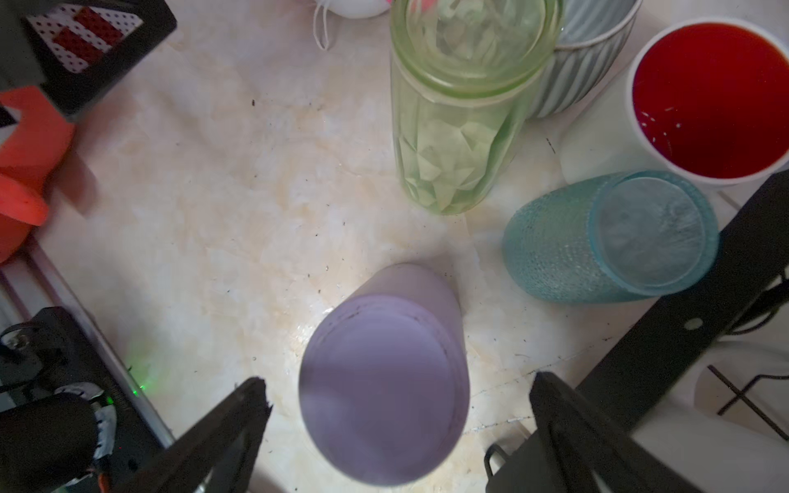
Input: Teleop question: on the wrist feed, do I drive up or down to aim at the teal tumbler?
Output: Up, in the camera frame.
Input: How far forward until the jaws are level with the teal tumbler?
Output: 0.051 meters along the approach axis.
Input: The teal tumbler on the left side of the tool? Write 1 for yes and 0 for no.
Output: 0
